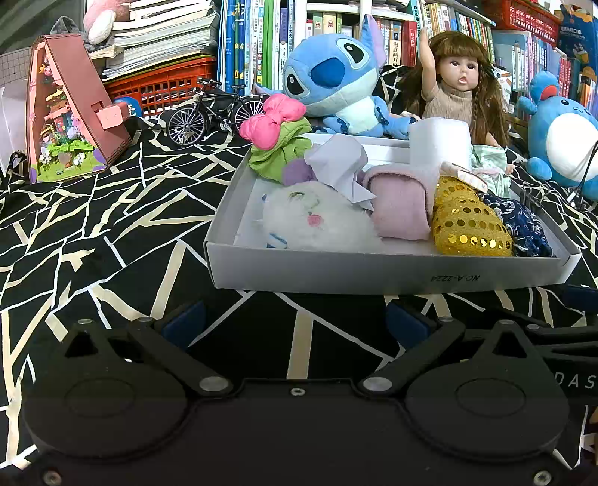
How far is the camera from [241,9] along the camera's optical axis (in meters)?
0.35

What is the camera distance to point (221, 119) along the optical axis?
0.42 meters

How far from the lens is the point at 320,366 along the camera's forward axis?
5.11 inches

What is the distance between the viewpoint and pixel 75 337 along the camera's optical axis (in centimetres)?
6.4

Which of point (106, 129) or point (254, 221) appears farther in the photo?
point (106, 129)

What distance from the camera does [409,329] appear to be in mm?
108

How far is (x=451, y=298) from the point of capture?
0.536 ft

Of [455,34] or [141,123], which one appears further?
[141,123]

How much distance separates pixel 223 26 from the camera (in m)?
0.37

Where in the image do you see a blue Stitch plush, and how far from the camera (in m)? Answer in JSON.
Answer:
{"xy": [332, 86], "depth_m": 0.340}

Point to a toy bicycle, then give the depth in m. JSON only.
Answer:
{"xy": [216, 111], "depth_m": 0.419}

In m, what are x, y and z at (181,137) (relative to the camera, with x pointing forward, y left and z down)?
(0.407, 0.189, -0.161)

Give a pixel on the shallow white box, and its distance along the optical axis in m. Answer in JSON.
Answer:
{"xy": [388, 272], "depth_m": 0.156}

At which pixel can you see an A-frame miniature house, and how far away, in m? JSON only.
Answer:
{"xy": [71, 116], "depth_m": 0.294}

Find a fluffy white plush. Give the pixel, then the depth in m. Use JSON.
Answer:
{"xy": [318, 222], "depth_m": 0.163}

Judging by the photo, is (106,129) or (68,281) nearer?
(68,281)

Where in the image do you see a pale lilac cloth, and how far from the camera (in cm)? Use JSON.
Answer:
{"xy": [340, 164], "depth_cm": 19.1}

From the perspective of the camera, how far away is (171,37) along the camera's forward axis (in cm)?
34.4

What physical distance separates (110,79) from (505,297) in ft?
2.02

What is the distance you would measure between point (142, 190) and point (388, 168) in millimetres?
255

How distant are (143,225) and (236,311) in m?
0.13

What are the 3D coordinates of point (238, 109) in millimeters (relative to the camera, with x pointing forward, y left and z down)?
(418, 96, -208)

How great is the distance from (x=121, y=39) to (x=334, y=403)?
570 millimetres
